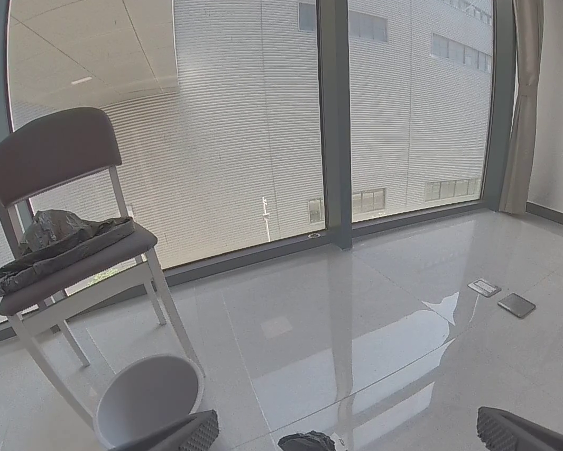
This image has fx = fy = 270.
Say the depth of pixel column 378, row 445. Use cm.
45.4 cm
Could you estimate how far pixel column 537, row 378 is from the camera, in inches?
18.5 in
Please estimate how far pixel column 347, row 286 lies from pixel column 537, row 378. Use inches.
30.9 in
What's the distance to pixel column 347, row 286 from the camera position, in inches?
43.2 in
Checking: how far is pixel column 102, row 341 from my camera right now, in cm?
95.9 cm
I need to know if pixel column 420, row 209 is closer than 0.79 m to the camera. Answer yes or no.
no
